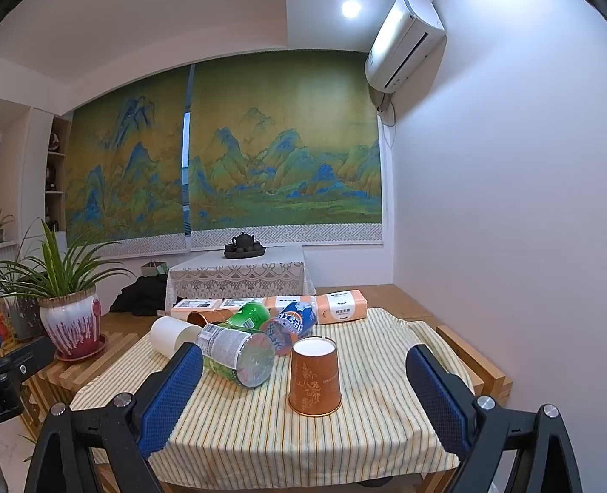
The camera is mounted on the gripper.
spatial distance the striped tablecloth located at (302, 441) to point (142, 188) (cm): 223.0
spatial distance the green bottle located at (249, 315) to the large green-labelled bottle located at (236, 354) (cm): 17.1
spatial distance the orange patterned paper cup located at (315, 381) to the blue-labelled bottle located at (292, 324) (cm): 17.2
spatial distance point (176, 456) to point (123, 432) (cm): 27.9
